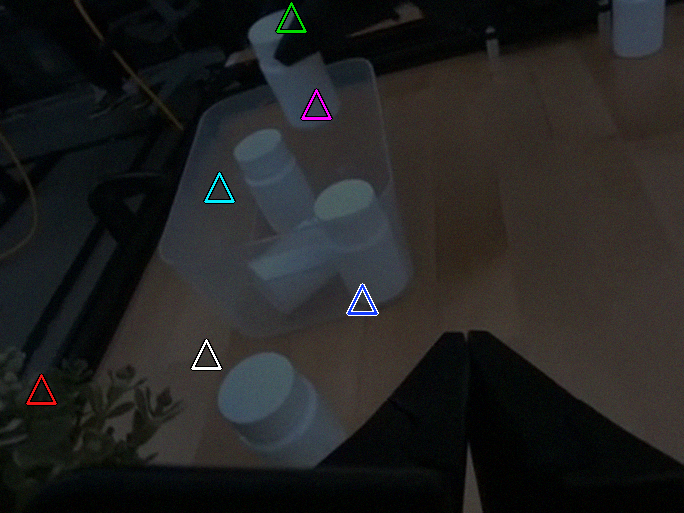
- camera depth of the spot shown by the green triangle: 36 centimetres.
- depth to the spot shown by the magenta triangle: 35 centimetres.
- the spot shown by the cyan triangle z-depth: 41 centimetres.
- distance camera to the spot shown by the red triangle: 16 centimetres.
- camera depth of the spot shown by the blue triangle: 34 centimetres.
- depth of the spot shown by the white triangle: 37 centimetres.
